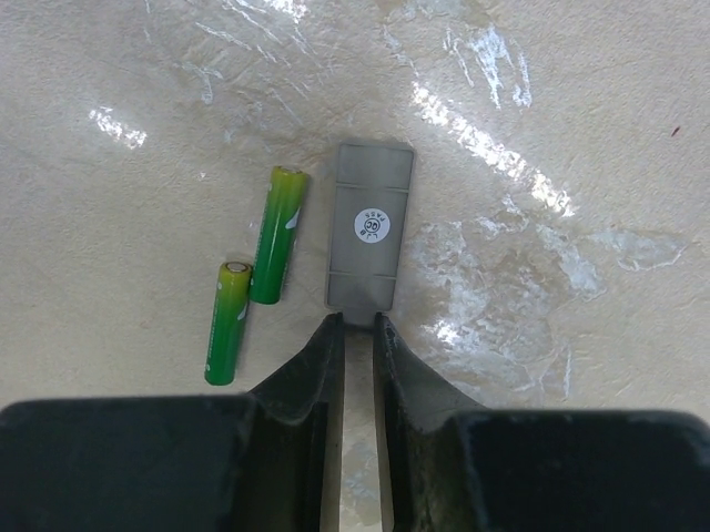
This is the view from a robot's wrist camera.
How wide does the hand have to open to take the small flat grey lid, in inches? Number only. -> 0.9
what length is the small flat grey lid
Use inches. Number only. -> 2.4
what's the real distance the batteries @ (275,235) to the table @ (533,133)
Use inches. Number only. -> 3.3
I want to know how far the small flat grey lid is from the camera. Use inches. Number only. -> 5.4
